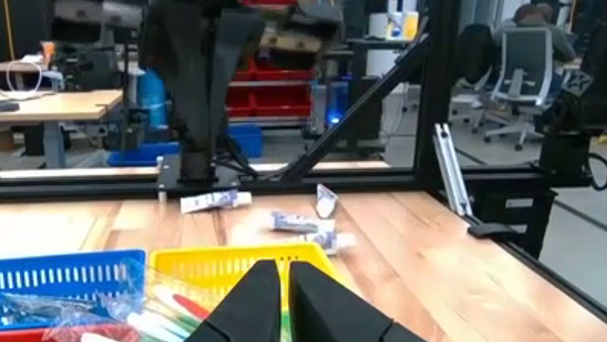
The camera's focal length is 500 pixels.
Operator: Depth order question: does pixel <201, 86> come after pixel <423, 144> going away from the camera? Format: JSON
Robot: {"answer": false}
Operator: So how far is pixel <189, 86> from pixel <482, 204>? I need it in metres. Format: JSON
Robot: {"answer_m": 0.664}
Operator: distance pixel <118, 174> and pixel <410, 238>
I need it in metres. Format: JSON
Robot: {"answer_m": 0.458}
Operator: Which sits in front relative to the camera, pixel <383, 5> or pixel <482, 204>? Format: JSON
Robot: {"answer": "pixel <482, 204>"}
